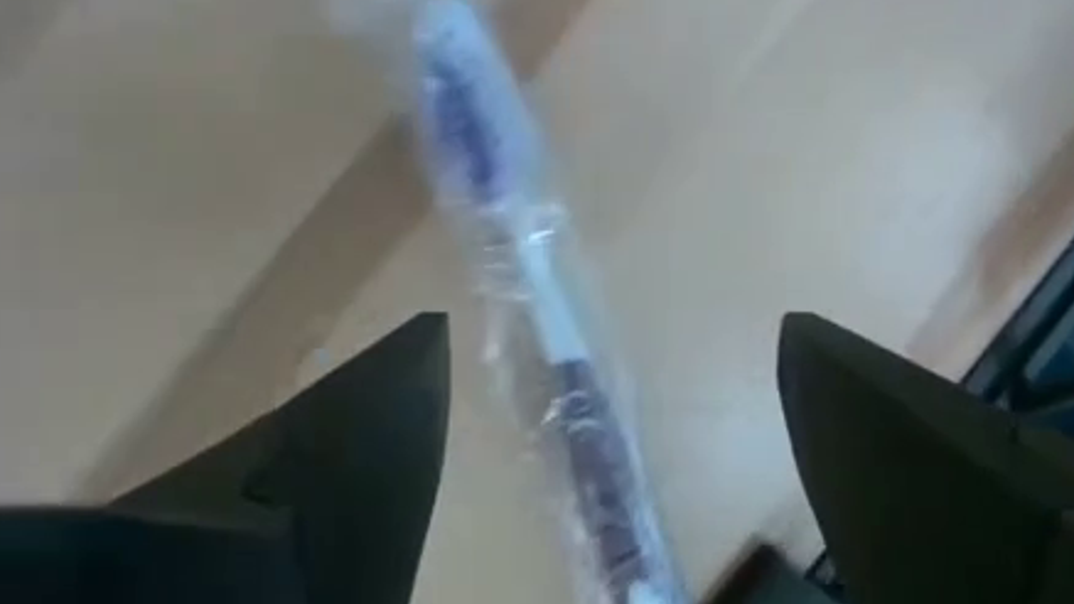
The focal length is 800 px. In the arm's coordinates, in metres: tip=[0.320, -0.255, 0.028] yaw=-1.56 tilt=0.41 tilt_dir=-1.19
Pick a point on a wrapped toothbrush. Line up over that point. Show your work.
Wrapped toothbrush: pixel (514, 286)
Where the gripper would land: (534, 276)
Gap right in the picture ≈ -0.004 m
Gap up in the picture ≈ -0.001 m
Picture right, in the arm's axes = (cos(yaw), sin(yaw)) = (cos(-1.56), sin(-1.56)) = (0.011, -1.000)
Picture up, in the arm's axes = (-sin(yaw), cos(yaw)) = (1.000, 0.011)
Move = gap right × picture right + gap up × picture up = -0.004 × (0.011, -1.000) + (-0.001) × (1.000, 0.011) = (-0.001, 0.004) m
New position = tip + move = (0.320, -0.255) + (-0.001, 0.004) = (0.319, -0.251) m
Length of the move = √((-0.001)² + 0.004²) = 0.004 m
Lined up before the move (within 0.02 m)? 0.004 < 0.02, so yes
